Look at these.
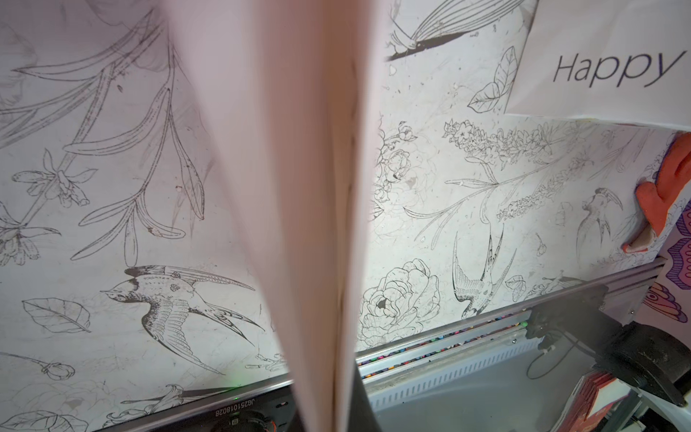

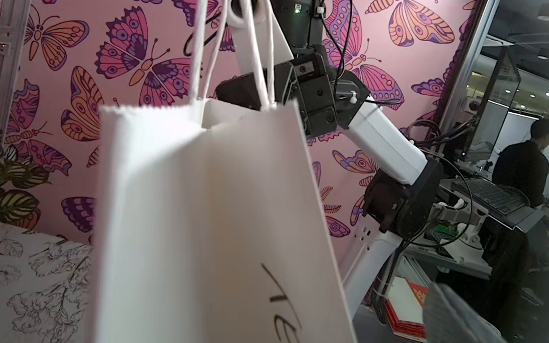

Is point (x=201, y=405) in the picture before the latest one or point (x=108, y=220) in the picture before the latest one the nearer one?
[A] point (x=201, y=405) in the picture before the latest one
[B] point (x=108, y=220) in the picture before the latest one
[B]
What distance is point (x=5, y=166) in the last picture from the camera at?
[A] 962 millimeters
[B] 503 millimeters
[B]
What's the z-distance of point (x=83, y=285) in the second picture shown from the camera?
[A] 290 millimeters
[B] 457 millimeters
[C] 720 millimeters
[C]
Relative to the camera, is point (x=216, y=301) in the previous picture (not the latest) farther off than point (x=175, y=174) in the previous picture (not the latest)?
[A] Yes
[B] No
[A]
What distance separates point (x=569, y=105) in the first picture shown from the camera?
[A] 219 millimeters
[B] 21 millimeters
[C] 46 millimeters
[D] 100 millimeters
[A]
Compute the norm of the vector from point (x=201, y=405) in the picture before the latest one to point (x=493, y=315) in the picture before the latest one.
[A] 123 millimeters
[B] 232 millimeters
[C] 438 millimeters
[C]
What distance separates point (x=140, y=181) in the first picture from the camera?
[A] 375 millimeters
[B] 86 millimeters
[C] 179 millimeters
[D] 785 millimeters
[C]
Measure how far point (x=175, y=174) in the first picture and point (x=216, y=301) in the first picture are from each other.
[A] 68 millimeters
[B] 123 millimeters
[B]
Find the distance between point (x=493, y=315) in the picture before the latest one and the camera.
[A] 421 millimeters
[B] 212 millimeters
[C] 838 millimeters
[A]
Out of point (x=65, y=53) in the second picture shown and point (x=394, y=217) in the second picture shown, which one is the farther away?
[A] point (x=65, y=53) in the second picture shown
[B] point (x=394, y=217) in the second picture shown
[A]
